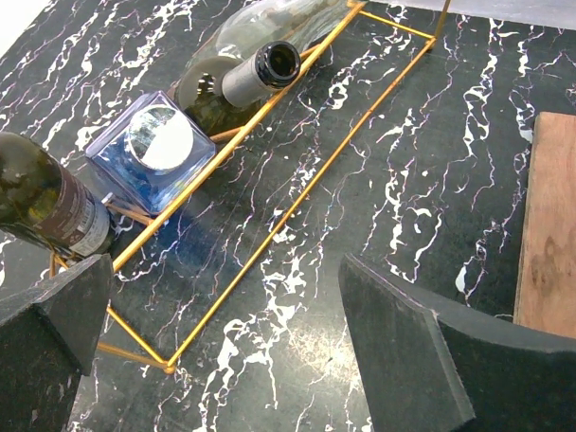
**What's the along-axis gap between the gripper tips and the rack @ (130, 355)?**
Depth-wise, along the approach, the rack lies in front of the fingers by 3 inches.

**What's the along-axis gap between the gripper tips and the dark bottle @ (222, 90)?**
Depth-wise, along the approach, the dark bottle @ (222, 90) lies in front of the fingers by 8 inches.

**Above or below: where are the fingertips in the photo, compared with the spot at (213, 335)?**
In the photo, the fingertips are above the spot at (213, 335).

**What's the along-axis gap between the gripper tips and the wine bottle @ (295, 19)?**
Depth-wise, along the approach, the wine bottle @ (295, 19) lies in front of the fingers by 10 inches.

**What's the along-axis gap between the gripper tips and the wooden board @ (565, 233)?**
Depth-wise, along the approach, the wooden board lies in front of the fingers by 6 inches.

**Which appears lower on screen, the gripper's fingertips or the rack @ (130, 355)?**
The rack @ (130, 355) is lower in the image.

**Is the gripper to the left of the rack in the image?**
No.

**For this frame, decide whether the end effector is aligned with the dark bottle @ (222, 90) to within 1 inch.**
No.

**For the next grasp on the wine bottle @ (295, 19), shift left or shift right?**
To grasp the wine bottle @ (295, 19), the jaws have to slide right.

